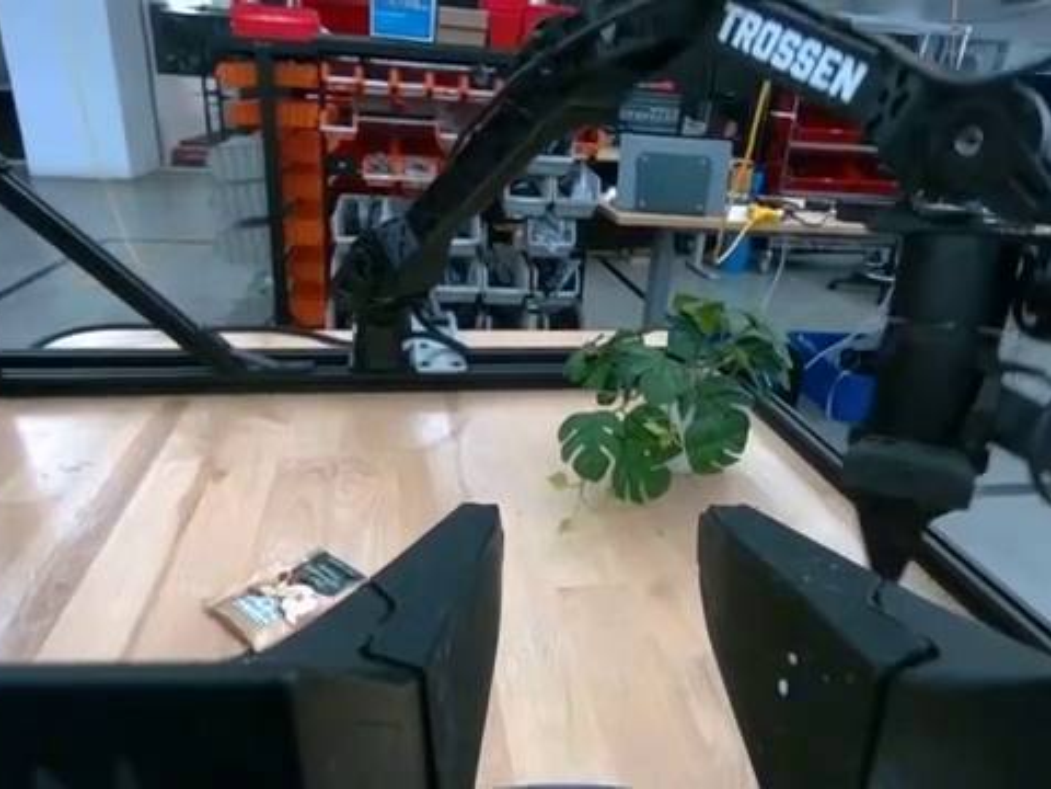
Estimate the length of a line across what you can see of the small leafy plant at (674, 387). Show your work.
Actual size ≈ 16.8 cm
Edge pixels: (652, 499), (692, 297)
Size in the image = √((692 - 652)² + (499 - 297)²) = 206 px
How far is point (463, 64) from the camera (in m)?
2.091
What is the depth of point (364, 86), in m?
2.371
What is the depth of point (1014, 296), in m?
0.357
